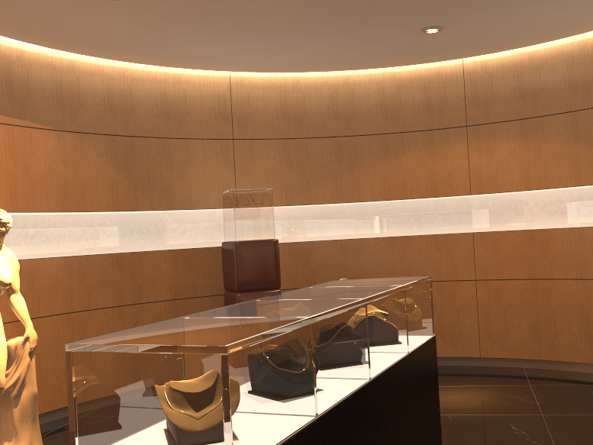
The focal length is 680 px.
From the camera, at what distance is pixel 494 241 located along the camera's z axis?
279 inches

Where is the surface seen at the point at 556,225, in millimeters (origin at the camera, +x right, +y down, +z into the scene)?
(2631, 31, 6714)

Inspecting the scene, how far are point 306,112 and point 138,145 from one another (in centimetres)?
188

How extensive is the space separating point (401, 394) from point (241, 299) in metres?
3.16

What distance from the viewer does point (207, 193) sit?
23.8ft

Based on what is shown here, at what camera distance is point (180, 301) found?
278 inches

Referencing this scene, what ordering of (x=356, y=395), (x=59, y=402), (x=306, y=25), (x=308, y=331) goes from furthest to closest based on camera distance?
(x=59, y=402) > (x=306, y=25) > (x=356, y=395) > (x=308, y=331)

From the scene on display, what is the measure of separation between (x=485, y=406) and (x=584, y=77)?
3.32 metres

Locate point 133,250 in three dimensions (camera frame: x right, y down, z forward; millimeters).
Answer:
(-1610, 279, 6790)

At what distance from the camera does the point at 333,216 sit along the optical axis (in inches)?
297

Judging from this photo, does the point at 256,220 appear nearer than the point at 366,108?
Yes

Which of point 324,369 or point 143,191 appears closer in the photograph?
point 324,369

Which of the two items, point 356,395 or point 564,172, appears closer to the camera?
point 356,395

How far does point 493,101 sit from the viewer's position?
708 cm

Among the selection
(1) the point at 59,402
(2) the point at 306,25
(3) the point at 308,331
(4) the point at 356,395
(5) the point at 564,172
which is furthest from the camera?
(5) the point at 564,172

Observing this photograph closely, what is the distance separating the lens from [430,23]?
5854mm

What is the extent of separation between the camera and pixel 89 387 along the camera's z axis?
7.16 ft

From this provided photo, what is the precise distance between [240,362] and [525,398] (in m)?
4.46

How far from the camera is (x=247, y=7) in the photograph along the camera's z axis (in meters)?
5.26

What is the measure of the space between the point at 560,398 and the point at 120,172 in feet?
15.1

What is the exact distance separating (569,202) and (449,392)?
2.24 m

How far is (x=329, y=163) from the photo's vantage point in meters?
7.55

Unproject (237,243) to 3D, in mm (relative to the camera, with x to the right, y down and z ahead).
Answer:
(-555, 202, 6465)
